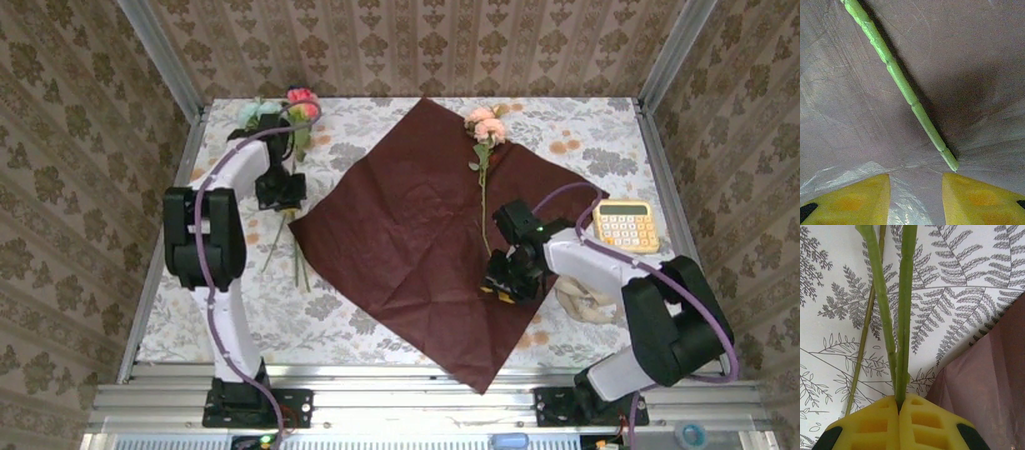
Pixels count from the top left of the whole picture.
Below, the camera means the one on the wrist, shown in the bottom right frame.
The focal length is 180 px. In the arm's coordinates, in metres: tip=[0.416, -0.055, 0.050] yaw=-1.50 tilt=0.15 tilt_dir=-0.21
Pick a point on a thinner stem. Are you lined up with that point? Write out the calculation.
Thinner stem: at (863, 337)
Going straight down, the gripper lands at: (897, 379)
Error right in the picture: about -0.020 m
Error up in the picture: about 0.026 m
Picture right, in the arm's axes = (cos(yaw), sin(yaw)) = (cos(-1.50), sin(-1.50)) = (0.071, -0.997)
Picture up, in the arm's axes = (-sin(yaw), cos(yaw)) = (0.997, 0.071)
Move = error right * picture right + error up * picture up = -0.020 * (0.071, -0.997) + 0.026 * (0.997, 0.071) = (0.025, 0.022) m
Goal = tip + move = (0.416, -0.055) + (0.025, 0.022) = (0.441, -0.033) m
Distance to move = sqrt(0.025^2 + 0.022^2) = 0.033 m
Lined up (within 0.02 m)? 0.033 >= 0.02, so no
